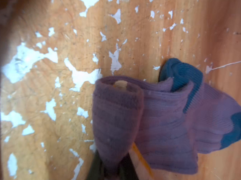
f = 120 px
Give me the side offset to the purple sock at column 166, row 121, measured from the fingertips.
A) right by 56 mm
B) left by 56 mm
A

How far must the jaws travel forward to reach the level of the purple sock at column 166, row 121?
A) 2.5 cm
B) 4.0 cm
A

